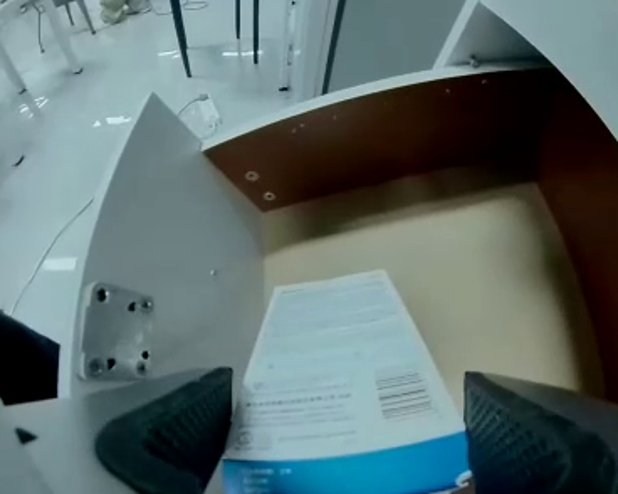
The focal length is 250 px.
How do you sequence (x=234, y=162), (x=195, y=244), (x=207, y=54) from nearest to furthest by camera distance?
(x=195, y=244) < (x=234, y=162) < (x=207, y=54)

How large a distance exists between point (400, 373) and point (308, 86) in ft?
1.969

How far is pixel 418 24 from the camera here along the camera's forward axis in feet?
1.246

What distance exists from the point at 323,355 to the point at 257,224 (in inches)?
7.21

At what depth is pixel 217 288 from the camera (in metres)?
0.184

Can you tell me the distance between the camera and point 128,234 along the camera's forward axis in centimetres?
12.5

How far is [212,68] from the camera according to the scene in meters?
1.078

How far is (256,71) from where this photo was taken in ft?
3.544

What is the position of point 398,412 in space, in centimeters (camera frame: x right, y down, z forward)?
(2.8, 5.4, 7.0)

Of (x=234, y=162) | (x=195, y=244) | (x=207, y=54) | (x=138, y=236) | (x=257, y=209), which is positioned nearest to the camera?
(x=138, y=236)

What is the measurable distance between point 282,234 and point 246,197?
0.168 ft

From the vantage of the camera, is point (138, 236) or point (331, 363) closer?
point (331, 363)

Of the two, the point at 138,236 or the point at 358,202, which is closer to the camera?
the point at 138,236

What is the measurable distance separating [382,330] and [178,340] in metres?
0.116

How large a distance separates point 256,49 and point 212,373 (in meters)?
1.417

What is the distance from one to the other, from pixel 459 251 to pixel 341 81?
50.5 cm

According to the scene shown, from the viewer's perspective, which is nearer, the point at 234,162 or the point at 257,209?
the point at 234,162

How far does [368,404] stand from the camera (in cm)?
7.5

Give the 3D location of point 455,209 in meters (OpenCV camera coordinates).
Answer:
(0.129, -0.034, 0.199)

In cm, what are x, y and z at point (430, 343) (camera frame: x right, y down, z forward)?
(9.2, 7.4, 17.2)

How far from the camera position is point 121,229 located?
0.122 meters

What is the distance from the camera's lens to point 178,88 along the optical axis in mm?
1008

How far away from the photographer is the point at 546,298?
14.7 centimetres
